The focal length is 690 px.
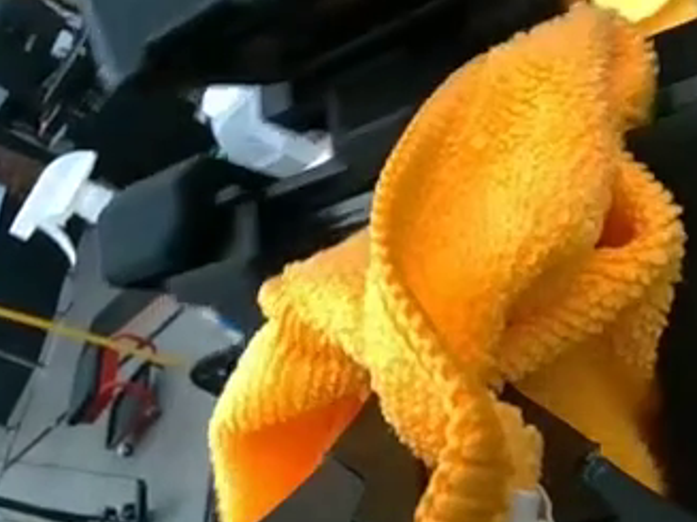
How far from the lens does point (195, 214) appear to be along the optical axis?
0.166 meters

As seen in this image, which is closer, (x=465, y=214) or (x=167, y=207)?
(x=465, y=214)

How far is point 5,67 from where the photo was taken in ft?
15.514

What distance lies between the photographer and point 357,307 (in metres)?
0.092

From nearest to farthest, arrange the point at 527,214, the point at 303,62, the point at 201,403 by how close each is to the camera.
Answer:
the point at 527,214, the point at 303,62, the point at 201,403

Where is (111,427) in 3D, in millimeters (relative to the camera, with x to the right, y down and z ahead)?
(-1266, 896, 3751)

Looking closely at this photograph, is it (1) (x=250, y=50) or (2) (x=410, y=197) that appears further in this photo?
(1) (x=250, y=50)

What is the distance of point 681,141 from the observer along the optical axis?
0.100 metres

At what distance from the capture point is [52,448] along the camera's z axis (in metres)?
4.364

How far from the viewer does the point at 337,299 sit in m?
0.095

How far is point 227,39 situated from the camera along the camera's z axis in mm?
109

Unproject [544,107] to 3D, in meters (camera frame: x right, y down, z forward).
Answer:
(0.027, -0.021, 0.095)

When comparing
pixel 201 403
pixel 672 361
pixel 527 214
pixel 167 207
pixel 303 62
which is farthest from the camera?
pixel 201 403

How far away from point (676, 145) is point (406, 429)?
0.060 m

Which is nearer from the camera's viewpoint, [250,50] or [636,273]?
[636,273]

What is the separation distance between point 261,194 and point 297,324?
76 millimetres

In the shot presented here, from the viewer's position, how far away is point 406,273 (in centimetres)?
8.5

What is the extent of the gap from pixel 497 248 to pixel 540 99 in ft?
0.082

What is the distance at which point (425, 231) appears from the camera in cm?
8.9

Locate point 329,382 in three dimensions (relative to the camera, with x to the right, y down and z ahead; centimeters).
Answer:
(-0.3, 1.7, 9.8)

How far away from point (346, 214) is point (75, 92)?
200.81 inches
